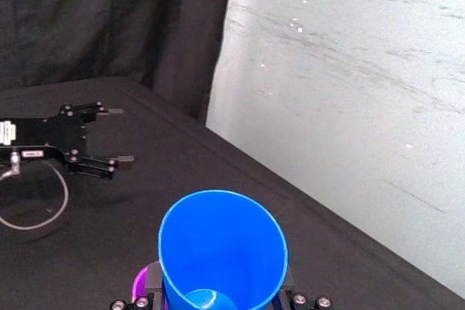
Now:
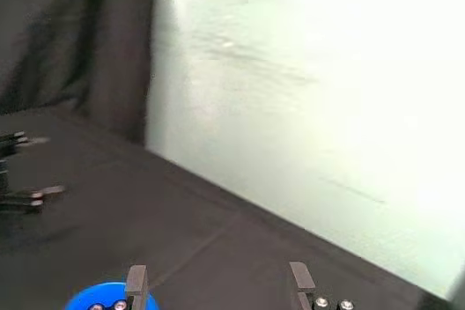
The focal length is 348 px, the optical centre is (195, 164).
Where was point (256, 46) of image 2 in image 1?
[331, 34]
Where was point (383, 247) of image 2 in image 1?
[436, 257]
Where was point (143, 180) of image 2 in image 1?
[202, 157]
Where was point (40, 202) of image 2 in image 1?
[114, 168]
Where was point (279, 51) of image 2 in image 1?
[355, 42]
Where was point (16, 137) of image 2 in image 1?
[97, 106]
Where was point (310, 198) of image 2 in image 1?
[364, 196]
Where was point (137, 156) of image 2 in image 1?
[198, 133]
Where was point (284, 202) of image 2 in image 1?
[335, 197]
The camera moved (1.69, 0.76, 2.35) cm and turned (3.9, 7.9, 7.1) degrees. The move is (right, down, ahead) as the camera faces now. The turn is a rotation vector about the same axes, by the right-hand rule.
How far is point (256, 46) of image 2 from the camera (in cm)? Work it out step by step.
Match in image 1: (331, 34)
Lens distortion: small
With the camera's turn undone = (331, 34) rotated by (-3.9, -7.9, -7.1) degrees = (261, 53)
Shift in y = 53 - 46 = 7 px, too small to triangulate
Estimated depth ≈ 76.1 cm
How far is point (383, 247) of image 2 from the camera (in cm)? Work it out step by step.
Match in image 1: (436, 257)
Lens distortion: small
With the camera's turn undone = (436, 257) rotated by (-3.9, -7.9, -7.1) degrees = (384, 248)
Shift in x = 384 - 383 = 1 px, too small to triangulate
Estimated depth ≈ 71.2 cm
